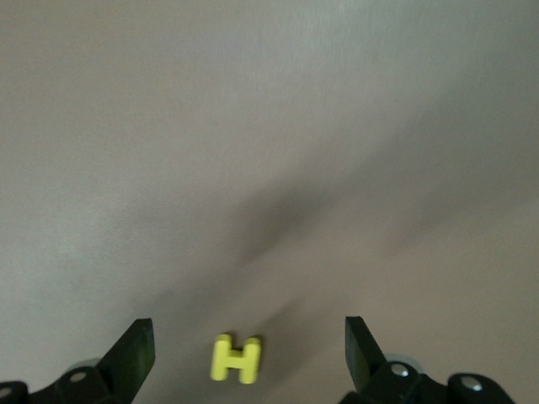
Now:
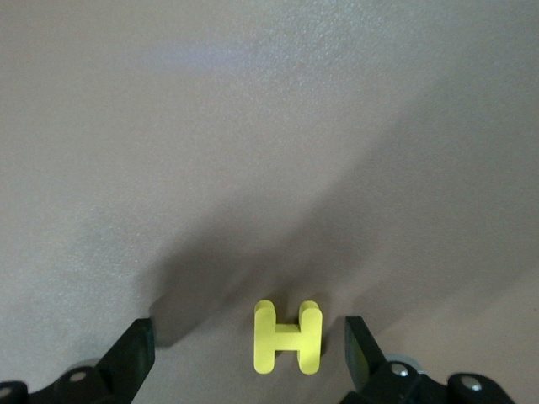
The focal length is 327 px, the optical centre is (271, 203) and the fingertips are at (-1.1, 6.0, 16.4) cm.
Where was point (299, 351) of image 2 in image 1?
[242, 369]
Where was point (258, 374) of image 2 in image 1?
[214, 380]
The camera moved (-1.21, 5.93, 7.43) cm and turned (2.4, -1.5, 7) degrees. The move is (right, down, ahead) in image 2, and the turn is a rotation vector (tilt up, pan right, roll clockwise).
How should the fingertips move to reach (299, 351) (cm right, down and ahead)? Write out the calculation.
Match in image 1: (242, 369)
Lens distortion: small
Without the rotation = (242, 369) rotated by (-2.4, 1.5, -7) degrees = (272, 388)
Shift in y = 388 - 351 = 37 px
Pixels from centre = 388 - 203 = 185 px
Depth = (focal length * move down - pixels from centre * move ahead) / shift = (327 * 5.93 - 185 * 7.43) / 37 = (1939.11 - 1374.55) / 37 = 564.56 / 37 = 15.3 cm
Right of the camera = (x - centre x) * depth / focal length = (299 - 271) * 15.3 / 327 = 1.3 cm
Down from the camera = (y - centre y) * depth / focal length = (351 - 203) * 15.3 / 327 = 6.9 cm
From the fingertips = (right, down, depth) - fingertips = (1.3, 6.9, 15.3) - (-1.1, 6.0, 16.4) = (2.4, 0.9, -1.1) cm
Is that point where the fingertips would close? maybe
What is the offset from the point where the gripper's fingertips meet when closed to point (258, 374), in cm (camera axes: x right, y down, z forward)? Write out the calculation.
Match in image 1: (214, 380)
Lens distortion: small
Without the rotation = (214, 380) rotated by (-2.4, 1.5, -7) degrees = (245, 403)
Shift in y = 403 - 374 = 29 px
Pixels from centre = 403 - 203 = 200 px
Depth = (focal length * move down - pixels from centre * move ahead) / shift = (327 * 5.93 - 200 * 7.43) / 29 = (1939.11 - 1486) / 29 = 453.11 / 29 = 15.6 cm
Right of the camera = (x - centre x) * depth / focal length = (258 - 271) * 15.6 / 327 = -0.6 cm
Down from the camera = (y - centre y) * depth / focal length = (374 - 203) * 15.6 / 327 = 8.2 cm
From the fingertips = (right, down, depth) - fingertips = (-0.6, 8.2, 15.6) - (-1.1, 6.0, 16.4) = (0.5, 2.2, -0.8) cm
Is that point where the fingertips would close? no
